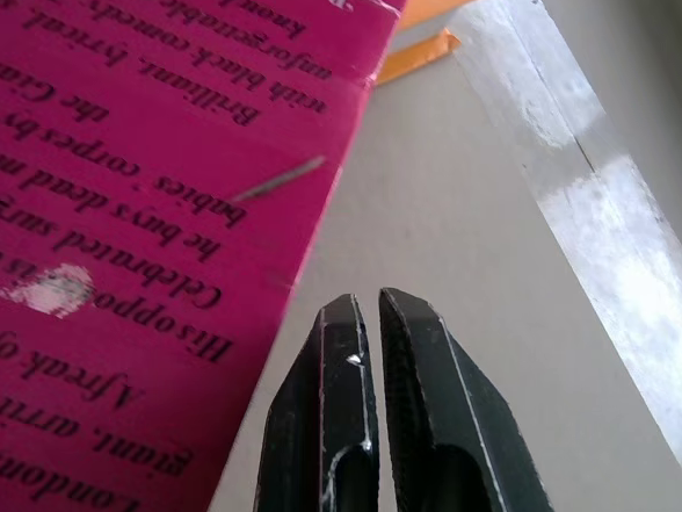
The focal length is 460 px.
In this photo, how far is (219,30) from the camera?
0.328 ft

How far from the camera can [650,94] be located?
7.02 inches

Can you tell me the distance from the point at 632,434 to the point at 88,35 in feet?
0.607

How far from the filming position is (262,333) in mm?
85

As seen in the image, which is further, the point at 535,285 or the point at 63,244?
the point at 535,285

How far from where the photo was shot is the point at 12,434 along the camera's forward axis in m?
0.070

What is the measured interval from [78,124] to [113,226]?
0.069 ft

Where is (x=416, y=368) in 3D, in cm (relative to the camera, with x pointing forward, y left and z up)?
(6.8, -1.1, -1.7)

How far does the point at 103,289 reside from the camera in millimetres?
83

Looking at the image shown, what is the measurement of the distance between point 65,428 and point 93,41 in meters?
0.077

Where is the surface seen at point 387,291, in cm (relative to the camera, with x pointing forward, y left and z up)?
(9.5, -1.0, -0.8)

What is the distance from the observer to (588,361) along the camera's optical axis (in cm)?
14.6

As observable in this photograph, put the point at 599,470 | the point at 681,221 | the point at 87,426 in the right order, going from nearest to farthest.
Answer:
the point at 87,426 → the point at 599,470 → the point at 681,221

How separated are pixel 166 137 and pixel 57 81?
0.96 inches

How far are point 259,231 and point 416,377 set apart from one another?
0.144 feet

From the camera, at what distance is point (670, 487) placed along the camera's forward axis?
0.472 feet

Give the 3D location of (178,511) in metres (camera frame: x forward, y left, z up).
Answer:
(0.078, 0.028, -0.045)

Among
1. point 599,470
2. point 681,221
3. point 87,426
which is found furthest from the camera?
point 681,221

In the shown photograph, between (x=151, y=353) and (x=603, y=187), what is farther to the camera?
(x=603, y=187)

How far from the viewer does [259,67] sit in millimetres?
100

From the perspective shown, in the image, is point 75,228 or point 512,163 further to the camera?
point 512,163

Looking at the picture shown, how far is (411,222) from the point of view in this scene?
13.8 cm

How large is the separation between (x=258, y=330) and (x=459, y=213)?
84mm
